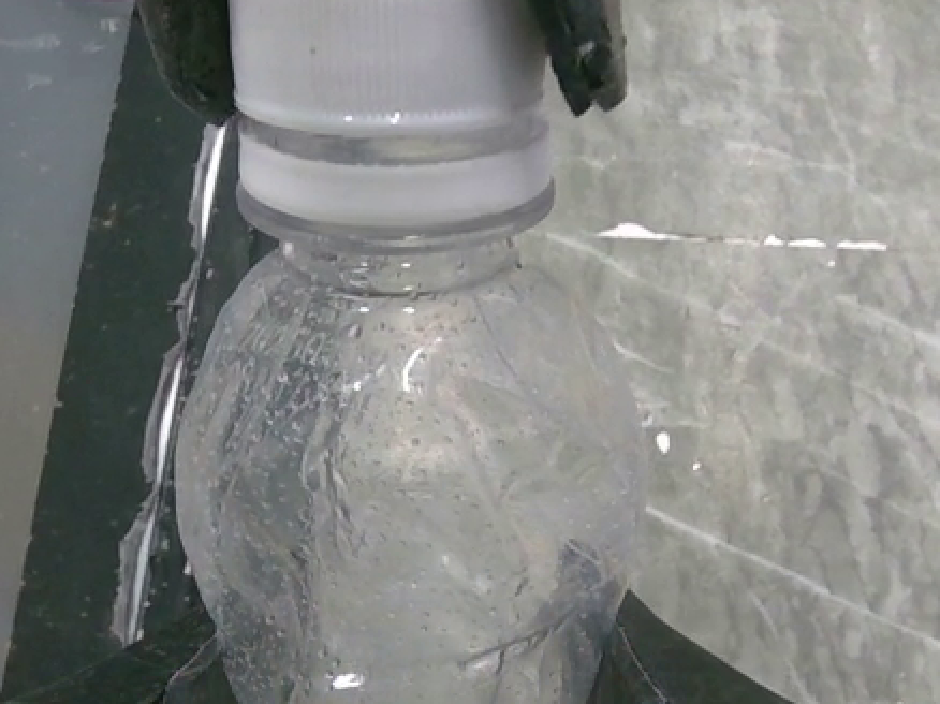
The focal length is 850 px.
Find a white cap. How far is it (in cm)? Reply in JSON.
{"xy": [383, 52], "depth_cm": 6.8}
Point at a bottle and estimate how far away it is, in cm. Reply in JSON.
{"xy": [410, 479], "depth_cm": 8.3}
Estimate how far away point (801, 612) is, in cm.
30.4
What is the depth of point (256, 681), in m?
0.095
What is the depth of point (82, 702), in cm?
8.1
